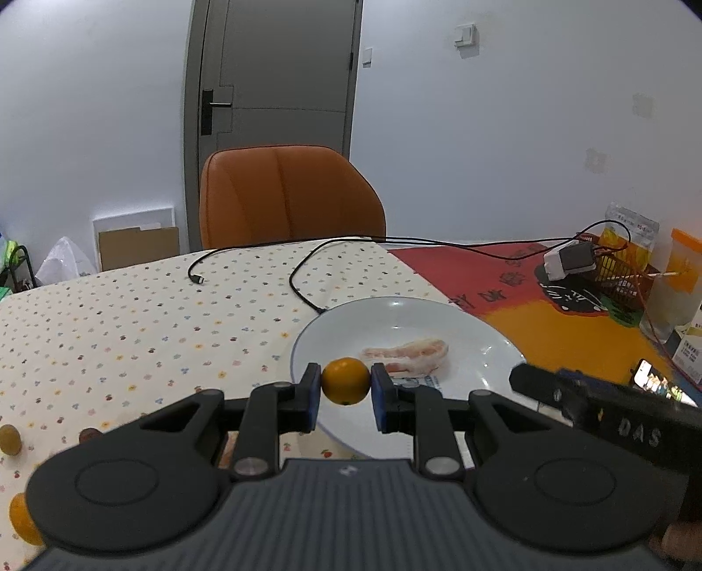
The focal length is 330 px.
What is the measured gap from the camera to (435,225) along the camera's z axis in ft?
3.99

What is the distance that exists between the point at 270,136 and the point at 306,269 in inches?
52.20

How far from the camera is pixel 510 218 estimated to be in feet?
2.89

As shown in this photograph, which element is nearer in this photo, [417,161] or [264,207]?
[264,207]

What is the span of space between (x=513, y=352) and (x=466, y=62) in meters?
1.05

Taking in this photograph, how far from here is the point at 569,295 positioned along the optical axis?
492 mm

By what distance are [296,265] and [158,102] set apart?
138.0 centimetres

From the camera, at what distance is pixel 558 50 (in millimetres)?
548

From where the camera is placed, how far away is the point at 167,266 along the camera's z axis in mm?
445

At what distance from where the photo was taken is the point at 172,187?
141.0cm

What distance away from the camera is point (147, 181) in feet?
4.36

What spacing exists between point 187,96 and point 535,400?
169.8 cm

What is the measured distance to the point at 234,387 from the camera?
0.26 m

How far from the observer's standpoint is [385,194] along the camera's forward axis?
1477mm

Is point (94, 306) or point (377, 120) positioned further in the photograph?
point (377, 120)

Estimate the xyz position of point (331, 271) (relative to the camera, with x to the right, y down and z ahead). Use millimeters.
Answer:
(-24, -32, 465)

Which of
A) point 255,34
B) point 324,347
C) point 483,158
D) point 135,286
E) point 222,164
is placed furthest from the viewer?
point 255,34

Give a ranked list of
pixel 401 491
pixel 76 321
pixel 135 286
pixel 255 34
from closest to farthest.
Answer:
1. pixel 401 491
2. pixel 76 321
3. pixel 135 286
4. pixel 255 34

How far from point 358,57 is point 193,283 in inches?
65.06

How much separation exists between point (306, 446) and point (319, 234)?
23.67 inches

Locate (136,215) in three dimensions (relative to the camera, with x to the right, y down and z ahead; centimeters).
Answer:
(-106.2, -39.3, 135.8)

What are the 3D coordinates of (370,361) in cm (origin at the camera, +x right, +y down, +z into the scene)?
(2.0, 5.9, 28.3)

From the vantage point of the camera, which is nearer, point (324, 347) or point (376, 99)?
point (324, 347)
